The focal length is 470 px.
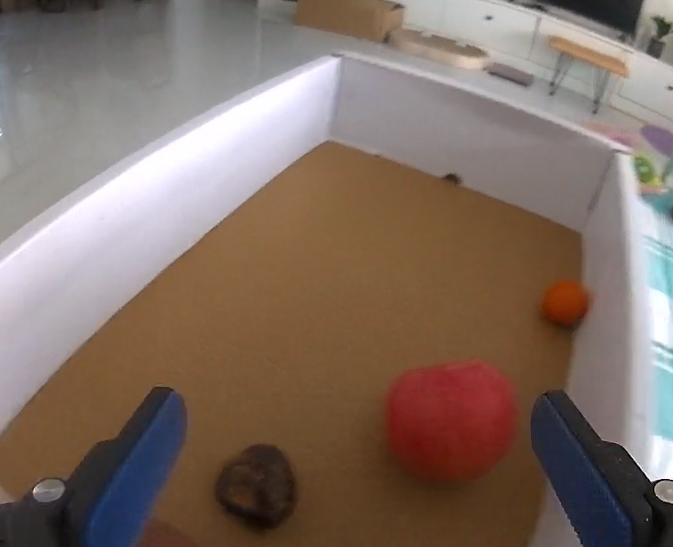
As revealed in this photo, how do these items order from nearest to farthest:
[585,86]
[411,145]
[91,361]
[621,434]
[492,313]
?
[621,434]
[91,361]
[492,313]
[411,145]
[585,86]

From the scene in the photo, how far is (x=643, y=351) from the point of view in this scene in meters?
0.178

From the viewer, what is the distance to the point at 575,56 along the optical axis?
2112mm

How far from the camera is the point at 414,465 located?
202 millimetres

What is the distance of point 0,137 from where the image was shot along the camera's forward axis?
156.7 centimetres

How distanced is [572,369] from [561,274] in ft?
0.345

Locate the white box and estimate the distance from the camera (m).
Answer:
[121, 248], 0.260 m

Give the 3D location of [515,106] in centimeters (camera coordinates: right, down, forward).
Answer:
(15.7, -14.7, 37.1)

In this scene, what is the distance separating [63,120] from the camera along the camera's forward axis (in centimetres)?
168.5

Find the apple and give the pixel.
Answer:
(451, 418)

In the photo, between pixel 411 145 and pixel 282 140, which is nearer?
pixel 282 140

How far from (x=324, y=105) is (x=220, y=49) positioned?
2.259 meters

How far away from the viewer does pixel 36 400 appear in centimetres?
22.2

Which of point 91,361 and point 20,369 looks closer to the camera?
point 20,369

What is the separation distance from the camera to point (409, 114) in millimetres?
422

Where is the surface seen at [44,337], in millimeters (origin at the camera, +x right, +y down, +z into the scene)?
(-163, 36, 222)

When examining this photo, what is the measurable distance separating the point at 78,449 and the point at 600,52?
2873 mm

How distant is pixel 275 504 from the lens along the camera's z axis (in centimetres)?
18.9

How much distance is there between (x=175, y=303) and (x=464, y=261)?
21.4 centimetres
